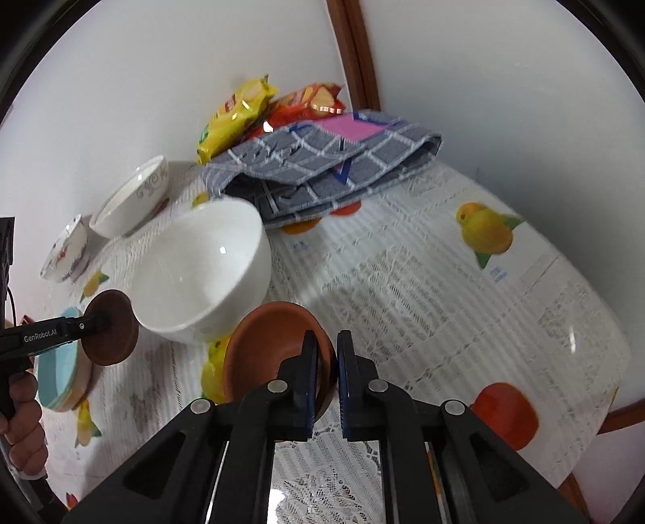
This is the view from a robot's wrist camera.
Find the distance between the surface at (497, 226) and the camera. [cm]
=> 18.9
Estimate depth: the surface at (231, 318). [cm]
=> 14.6
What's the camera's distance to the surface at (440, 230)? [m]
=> 0.202
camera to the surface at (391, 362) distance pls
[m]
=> 0.147
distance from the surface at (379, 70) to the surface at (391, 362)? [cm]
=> 57.0
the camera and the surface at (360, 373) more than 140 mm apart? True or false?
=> false
